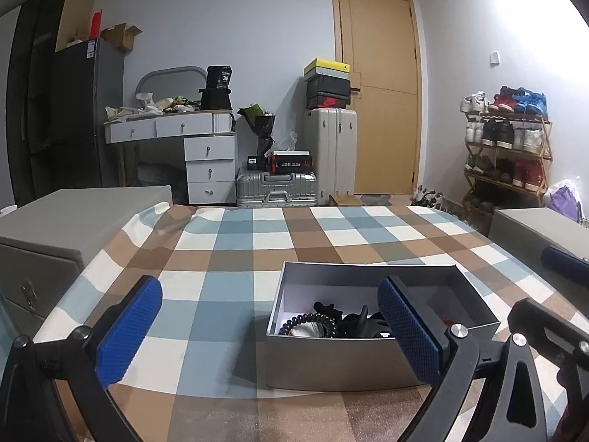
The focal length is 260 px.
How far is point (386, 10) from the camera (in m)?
1.731
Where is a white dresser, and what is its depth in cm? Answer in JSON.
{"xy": [207, 131], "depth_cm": 156.8}
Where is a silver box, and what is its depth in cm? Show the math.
Position in the image: (258, 189)
Edge pixels: (236, 188), (317, 188)
Size in the image = 317 - 236 = 81 px
Real size ≈ 47.0 cm
Depth = focal length * real size / size in the image = 260 * 47.0 / 81 = 150.9 cm
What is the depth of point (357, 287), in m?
0.227
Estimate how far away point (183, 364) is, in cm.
17.8
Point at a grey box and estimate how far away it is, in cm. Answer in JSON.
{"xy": [329, 365], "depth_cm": 14.4}
